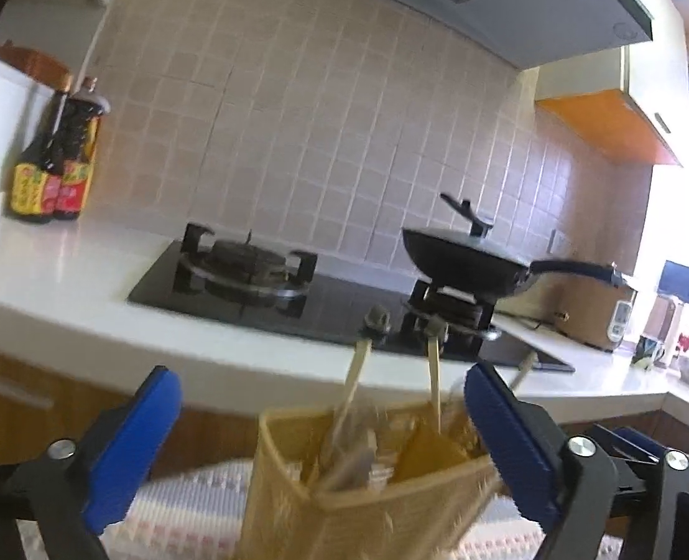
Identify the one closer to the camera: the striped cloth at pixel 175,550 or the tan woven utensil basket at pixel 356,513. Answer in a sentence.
Of the two, the striped cloth at pixel 175,550 and the tan woven utensil basket at pixel 356,513, the one nearest the camera is the tan woven utensil basket.

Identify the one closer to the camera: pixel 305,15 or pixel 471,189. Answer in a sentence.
Of the two, pixel 305,15 and pixel 471,189, the one nearest the camera is pixel 305,15.

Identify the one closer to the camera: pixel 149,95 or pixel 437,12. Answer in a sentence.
Of the two, pixel 149,95 and pixel 437,12, the one nearest the camera is pixel 149,95.

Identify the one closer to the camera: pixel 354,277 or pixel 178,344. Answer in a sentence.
Of the two, pixel 354,277 and pixel 178,344, the one nearest the camera is pixel 178,344.

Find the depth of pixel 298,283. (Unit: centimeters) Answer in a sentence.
In this image, the depth of pixel 298,283 is roughly 64.5 centimetres.

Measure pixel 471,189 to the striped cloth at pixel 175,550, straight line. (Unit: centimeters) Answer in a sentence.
The 3D distance between pixel 471,189 and the striped cloth at pixel 175,550 comes to 107.5 centimetres.

